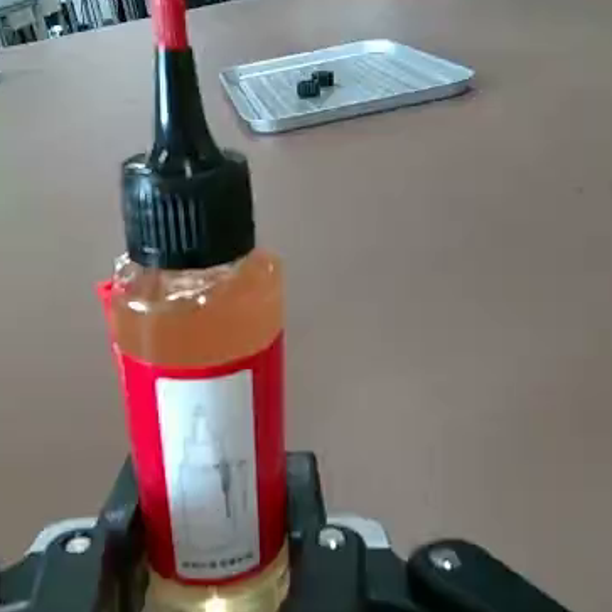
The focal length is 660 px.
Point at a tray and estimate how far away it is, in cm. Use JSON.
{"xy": [381, 75], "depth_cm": 63.3}
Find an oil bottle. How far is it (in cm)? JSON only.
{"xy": [194, 290], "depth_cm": 10.5}
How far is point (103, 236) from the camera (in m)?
0.40
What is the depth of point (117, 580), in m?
0.11
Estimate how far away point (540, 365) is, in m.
0.23
